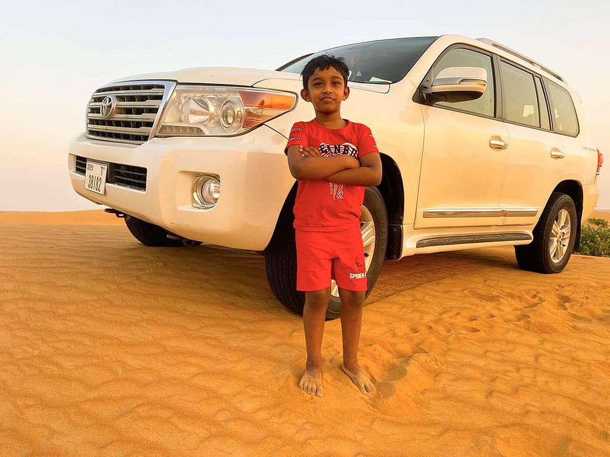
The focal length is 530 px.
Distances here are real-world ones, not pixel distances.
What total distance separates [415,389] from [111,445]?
1.41m

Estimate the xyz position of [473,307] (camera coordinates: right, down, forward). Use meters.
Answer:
(1.27, 0.60, 3.99)

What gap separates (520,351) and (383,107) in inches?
67.3

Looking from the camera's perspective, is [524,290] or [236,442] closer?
[236,442]

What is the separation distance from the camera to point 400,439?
219 cm

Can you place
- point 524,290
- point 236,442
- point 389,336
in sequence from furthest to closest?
point 524,290
point 389,336
point 236,442

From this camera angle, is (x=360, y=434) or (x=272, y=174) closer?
(x=360, y=434)

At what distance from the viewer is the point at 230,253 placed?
198 inches

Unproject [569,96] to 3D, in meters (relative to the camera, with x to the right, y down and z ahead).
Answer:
(2.98, -1.49, 5.95)

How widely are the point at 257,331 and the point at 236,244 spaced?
56cm

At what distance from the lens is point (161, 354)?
2.66m

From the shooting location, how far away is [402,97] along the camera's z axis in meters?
3.49

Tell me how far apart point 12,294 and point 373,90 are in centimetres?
262

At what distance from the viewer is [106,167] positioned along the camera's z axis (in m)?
3.36

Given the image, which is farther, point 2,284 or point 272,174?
point 2,284

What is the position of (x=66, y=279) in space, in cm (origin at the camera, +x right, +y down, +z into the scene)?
(-166, 35, 368)

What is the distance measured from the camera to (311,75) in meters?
2.33

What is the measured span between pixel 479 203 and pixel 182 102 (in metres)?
2.51

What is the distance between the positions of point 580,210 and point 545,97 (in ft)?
4.55

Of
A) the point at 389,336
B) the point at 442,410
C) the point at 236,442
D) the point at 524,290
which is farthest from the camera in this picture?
the point at 524,290

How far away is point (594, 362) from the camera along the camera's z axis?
310cm

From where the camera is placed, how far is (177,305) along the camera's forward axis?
132 inches

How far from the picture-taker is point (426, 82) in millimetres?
3693
